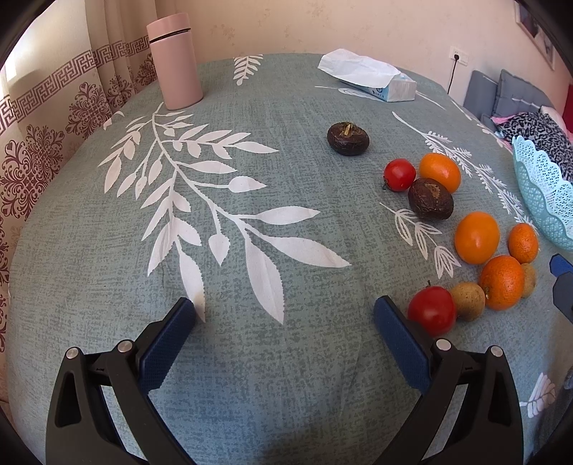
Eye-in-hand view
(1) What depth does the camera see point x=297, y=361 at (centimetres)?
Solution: 9
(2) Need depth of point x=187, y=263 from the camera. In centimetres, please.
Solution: 13
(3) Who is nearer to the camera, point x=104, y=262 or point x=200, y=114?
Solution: point x=104, y=262
